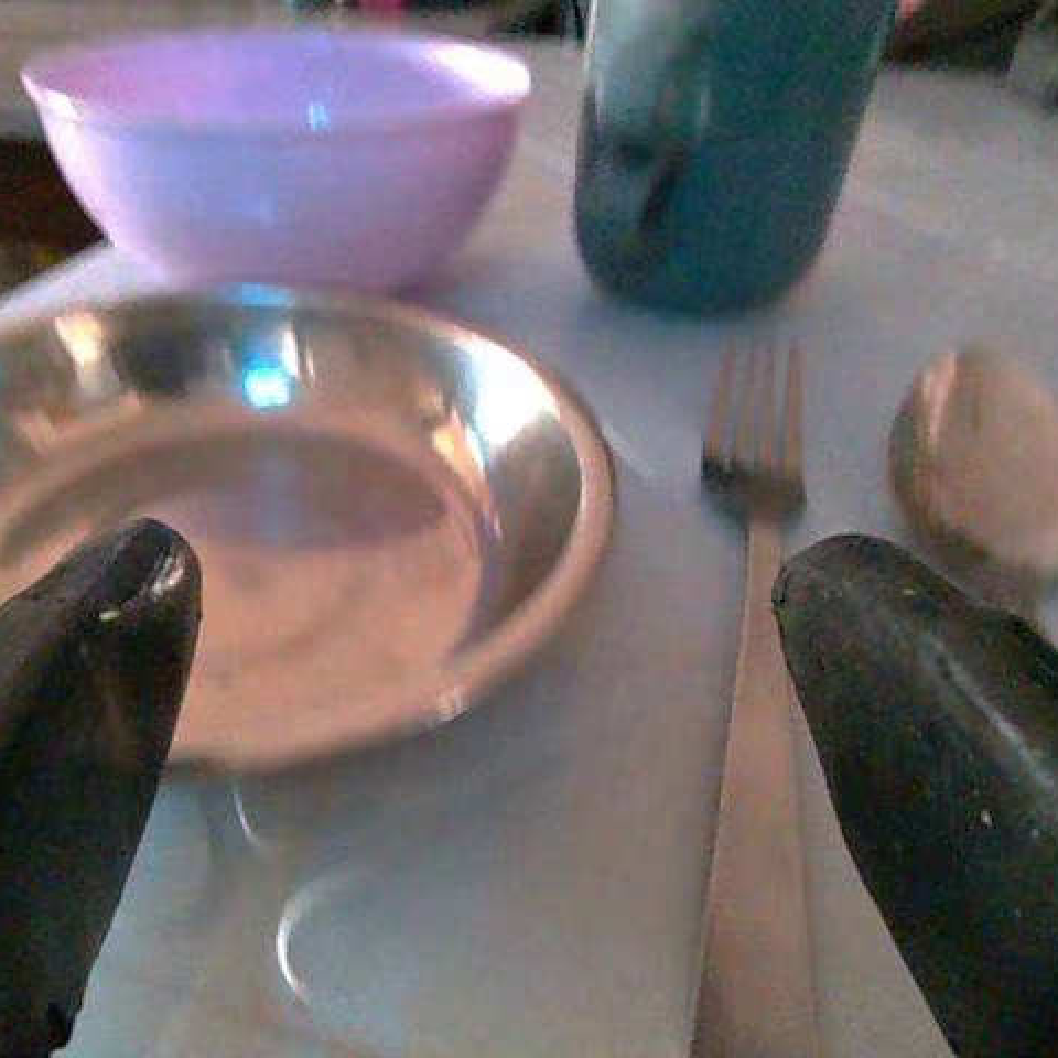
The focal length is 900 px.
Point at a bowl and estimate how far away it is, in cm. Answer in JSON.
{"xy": [250, 192], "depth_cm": 21.3}
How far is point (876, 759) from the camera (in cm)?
7.9
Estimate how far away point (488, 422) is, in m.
0.192
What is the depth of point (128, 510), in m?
0.192
